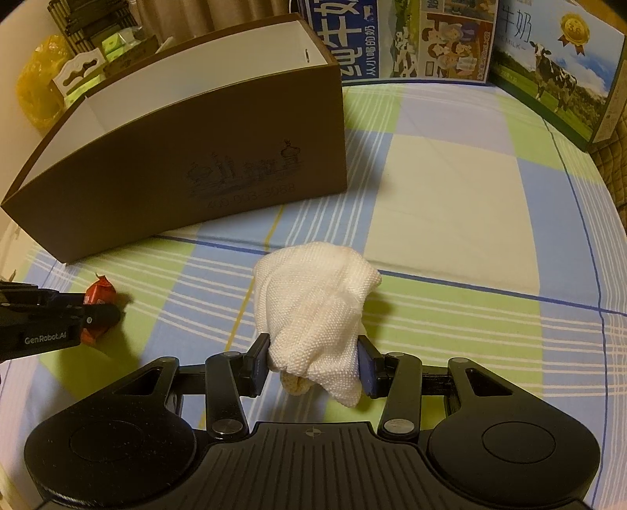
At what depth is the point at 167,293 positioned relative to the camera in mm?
224

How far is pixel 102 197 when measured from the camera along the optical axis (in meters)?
0.197

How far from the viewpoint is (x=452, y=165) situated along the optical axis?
0.834 feet

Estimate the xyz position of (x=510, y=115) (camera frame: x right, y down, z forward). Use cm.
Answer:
(27.6, -21.9, 29.8)

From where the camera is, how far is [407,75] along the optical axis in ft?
1.119

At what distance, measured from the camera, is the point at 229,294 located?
0.709 feet

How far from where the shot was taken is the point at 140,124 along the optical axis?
0.154 m

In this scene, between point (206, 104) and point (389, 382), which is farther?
point (206, 104)

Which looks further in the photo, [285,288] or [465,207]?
[465,207]

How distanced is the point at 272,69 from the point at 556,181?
392mm

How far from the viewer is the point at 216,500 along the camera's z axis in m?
0.036

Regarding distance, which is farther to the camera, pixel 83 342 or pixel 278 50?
pixel 278 50

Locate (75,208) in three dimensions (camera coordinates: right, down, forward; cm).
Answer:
(-21.8, -5.7, 19.8)

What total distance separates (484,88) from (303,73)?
1.235ft

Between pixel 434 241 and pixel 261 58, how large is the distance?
0.334m

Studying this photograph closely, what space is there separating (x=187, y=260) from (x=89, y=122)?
328 mm

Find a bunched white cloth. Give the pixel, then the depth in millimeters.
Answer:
[314,298], 130 millimeters

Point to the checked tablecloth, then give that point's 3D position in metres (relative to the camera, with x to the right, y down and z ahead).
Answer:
(451,220), at (0.115, -0.043, 0.223)

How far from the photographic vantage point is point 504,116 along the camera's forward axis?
0.296 metres
